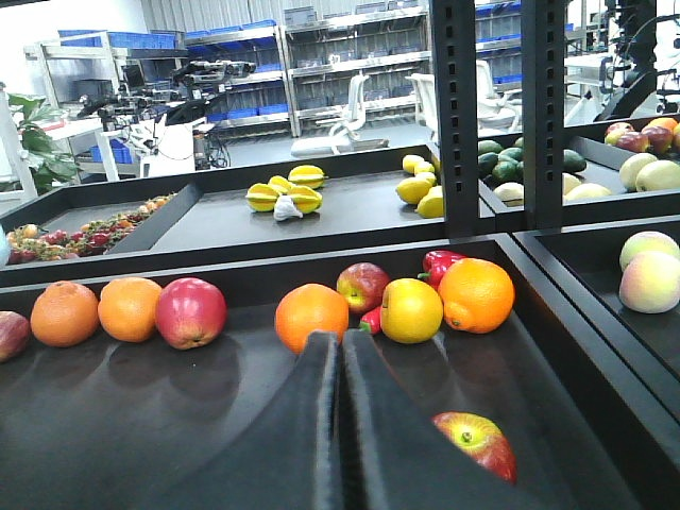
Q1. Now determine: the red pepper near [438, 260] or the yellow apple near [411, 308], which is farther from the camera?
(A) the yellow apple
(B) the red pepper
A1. (B)

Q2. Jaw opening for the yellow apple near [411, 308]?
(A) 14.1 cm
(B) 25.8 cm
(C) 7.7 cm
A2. (C)

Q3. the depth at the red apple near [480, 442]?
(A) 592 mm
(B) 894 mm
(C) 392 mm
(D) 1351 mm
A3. (C)

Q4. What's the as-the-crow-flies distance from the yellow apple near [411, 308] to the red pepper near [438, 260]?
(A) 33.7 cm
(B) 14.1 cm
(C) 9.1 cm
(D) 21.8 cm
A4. (B)

